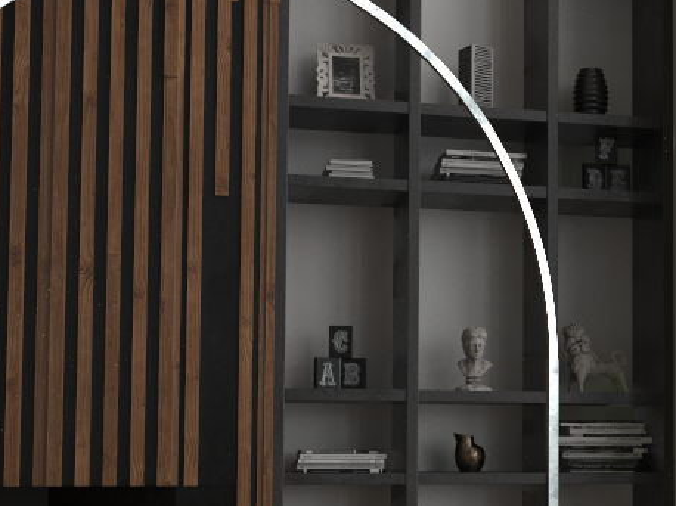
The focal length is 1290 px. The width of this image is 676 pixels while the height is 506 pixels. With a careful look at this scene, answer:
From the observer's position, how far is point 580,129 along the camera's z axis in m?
4.79

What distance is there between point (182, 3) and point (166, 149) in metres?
0.49

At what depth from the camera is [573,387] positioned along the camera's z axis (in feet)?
16.1

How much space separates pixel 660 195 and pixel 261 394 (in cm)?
165

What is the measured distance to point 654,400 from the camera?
4.61 meters

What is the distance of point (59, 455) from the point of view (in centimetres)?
417

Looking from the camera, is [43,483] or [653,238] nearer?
[43,483]

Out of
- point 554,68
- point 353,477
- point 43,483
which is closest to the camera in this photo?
point 43,483

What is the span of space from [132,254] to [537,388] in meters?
1.52

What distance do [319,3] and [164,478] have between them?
1.91 meters

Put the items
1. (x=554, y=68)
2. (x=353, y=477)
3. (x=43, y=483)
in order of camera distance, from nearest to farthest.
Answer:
(x=43, y=483), (x=353, y=477), (x=554, y=68)

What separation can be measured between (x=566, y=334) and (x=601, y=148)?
2.33ft

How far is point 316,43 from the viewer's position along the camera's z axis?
16.4 feet

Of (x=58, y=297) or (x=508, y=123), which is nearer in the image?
(x=58, y=297)

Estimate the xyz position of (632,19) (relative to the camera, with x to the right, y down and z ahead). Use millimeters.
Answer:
(1174, -927, 5150)

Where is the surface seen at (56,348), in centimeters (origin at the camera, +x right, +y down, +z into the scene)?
(-88, 31, 422)

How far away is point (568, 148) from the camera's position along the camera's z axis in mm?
5051

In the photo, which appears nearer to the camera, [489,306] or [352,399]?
[352,399]

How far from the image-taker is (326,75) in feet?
16.3

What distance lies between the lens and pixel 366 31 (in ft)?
16.5

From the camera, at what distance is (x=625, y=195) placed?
470 centimetres

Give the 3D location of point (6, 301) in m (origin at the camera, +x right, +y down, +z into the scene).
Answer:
(-1.04, 0.16, 4.25)

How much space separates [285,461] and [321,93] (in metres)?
1.35
